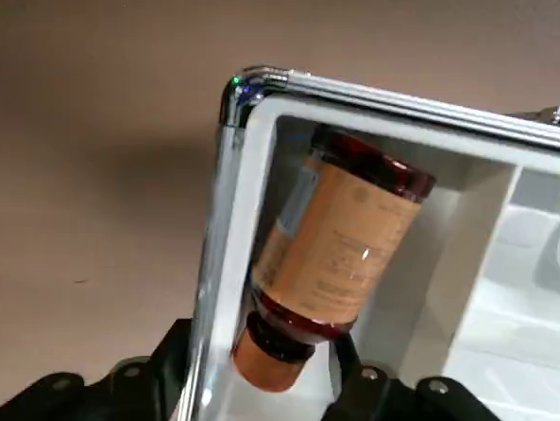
[request] how far apart the spot at <532, 97> and the iodophor seen at <338, 239>
[reply] 17.9 cm
[request] what depth is the iodophor seen at <338, 239> at
[reply] 11.3 cm
[request] What's the straight distance from the spot at <351, 344> over to the spot at <29, 133>?
[reply] 25.4 cm
[request] Tell which is farther away: the spot at <29, 133> or the spot at <532, 97>.
[reply] the spot at <29, 133>
[request] How much larger is the depth of the spot at <25, 92> than that of the spot at <351, 344>?
[reply] 12.4 cm
[request] Could you estimate how far the spot at <417, 139> is from the camera?
[reply] 11.4 cm
[request] Estimate the true distance between the spot at <417, 139> and the spot at <307, 96>.
[reply] 3.7 cm
